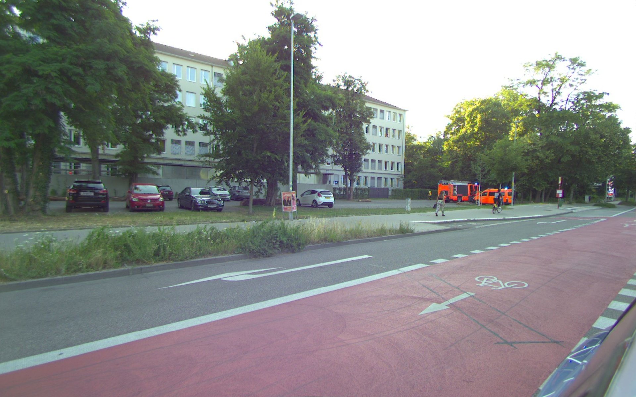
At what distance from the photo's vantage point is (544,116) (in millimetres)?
46148

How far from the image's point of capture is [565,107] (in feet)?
149

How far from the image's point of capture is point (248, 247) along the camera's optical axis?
7984mm

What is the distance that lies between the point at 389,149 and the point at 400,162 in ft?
13.6

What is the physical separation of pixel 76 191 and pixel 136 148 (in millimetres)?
14655

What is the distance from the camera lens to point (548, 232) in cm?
1333

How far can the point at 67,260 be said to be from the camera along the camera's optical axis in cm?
604

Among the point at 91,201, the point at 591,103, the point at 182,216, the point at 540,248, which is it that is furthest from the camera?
the point at 591,103

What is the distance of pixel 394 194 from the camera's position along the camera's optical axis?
176ft

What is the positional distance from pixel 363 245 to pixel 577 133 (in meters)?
55.4

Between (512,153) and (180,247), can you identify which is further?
(512,153)

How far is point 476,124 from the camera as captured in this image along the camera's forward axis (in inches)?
2312

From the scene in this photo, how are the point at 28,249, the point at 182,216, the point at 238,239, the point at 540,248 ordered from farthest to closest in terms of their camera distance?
the point at 182,216 > the point at 540,248 > the point at 238,239 > the point at 28,249

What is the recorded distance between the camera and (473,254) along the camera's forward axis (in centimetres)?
822

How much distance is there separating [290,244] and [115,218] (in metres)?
8.28

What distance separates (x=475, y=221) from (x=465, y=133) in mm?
47355

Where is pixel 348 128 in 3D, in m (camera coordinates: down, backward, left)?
(-8.13, -42.08, -4.52)

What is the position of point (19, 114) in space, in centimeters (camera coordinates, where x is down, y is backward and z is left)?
(-276, -1177, 1053)

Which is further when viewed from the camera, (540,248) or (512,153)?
(512,153)

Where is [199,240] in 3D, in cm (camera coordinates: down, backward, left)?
(101, -755, 262)

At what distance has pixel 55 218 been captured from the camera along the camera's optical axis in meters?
12.7

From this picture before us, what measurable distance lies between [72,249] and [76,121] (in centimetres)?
1106

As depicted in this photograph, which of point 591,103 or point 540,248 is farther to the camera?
point 591,103
